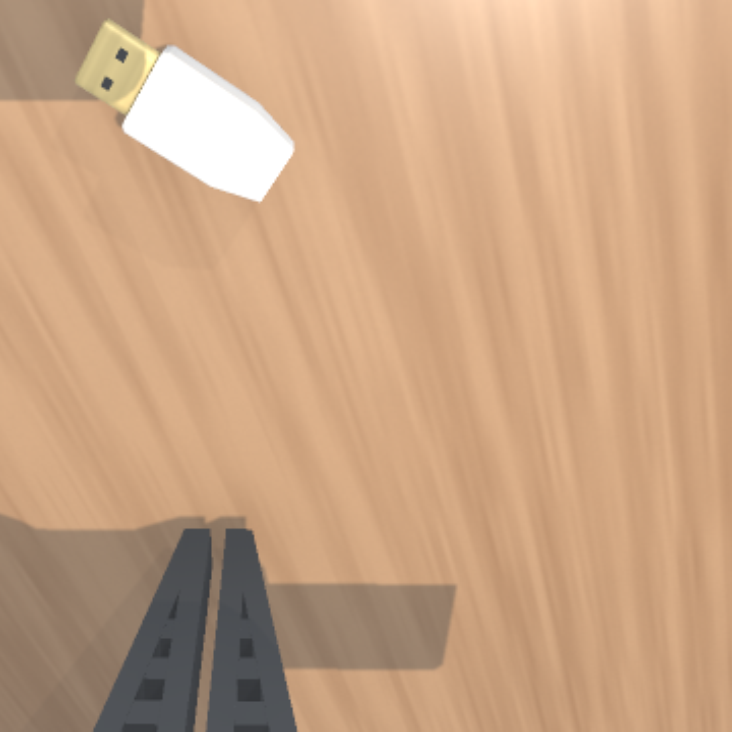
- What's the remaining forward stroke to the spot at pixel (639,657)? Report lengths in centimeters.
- about 0.5 centimeters
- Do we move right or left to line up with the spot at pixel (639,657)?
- right
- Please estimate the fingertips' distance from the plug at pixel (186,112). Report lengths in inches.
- about 2.7 inches
